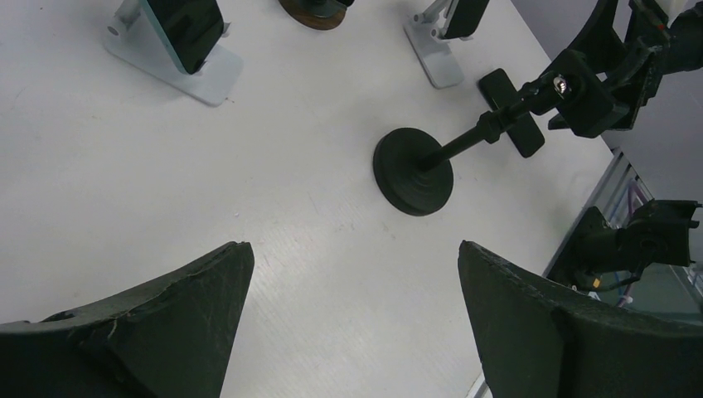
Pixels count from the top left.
### If this photo were flipped horizontally, which side would the white stand at [133, 43] be on, right or left?
right

### To slide the phone at [186, 21] to the horizontal centre of the photo, which way should it move, left or right?
right

